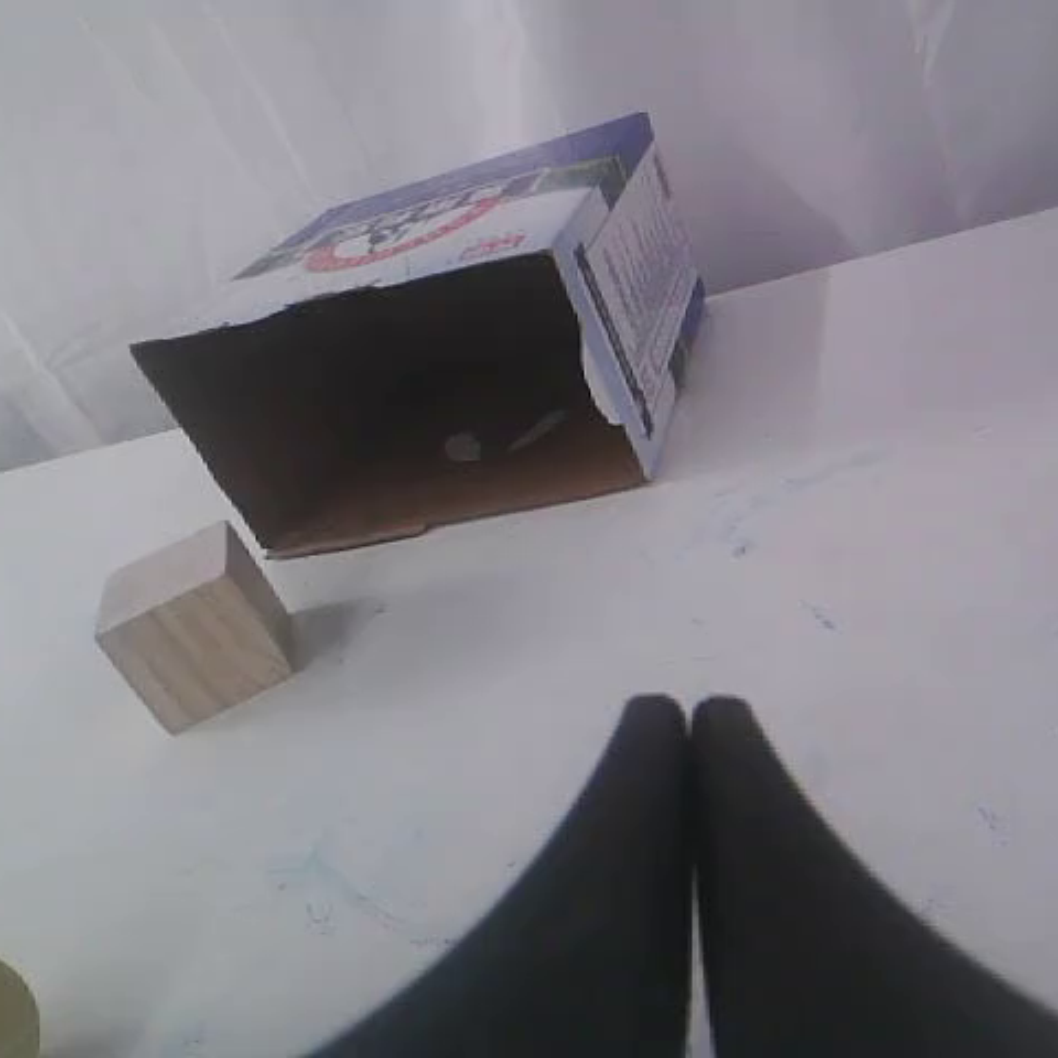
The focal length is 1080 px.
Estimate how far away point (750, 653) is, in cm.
42.1
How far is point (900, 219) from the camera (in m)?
0.749
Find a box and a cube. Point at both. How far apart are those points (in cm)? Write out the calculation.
Box: pixel (422, 366), depth ≈ 74.6 cm
Cube: pixel (197, 627), depth ≈ 48.9 cm
Offset across the image ≈ 15.1 cm
Depth offset = 74.6 - 48.9 = 25.7 cm
Straight-line distance = √(offset across the image² + depth offset²) = √(15.1² + 25.7²) = 29.8 cm
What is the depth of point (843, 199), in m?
0.749
